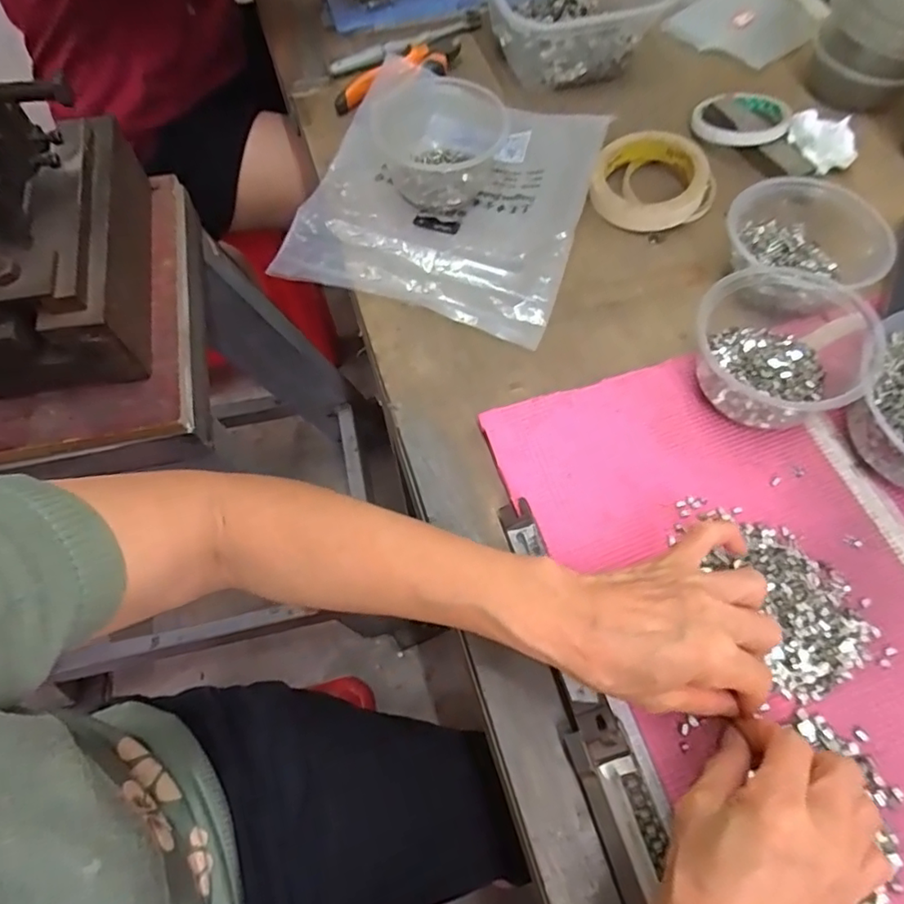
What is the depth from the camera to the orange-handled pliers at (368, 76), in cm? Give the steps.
Edges: (335, 99), (460, 48)
True size parallel to the image plane ≈ 13.6 cm
Apparent size = √((460 - 335)² + (99 - 48)²) = 135 px
Focal length ≈ 590 px
Distance from the camera = focal length × true size / apparent size = 590 × 13.6 / 135 = 59.4 cm
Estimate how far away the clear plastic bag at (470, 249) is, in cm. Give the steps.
Edges: (298, 212), (559, 287)
True size parallel to the image plane ≈ 24.0 cm
Apparent size = √((559 - 298)² + (287 - 212)²) = 272 px
Distance from the camera = focal length × true size / apparent size = 590 × 24.0 / 272 = 52.1 cm
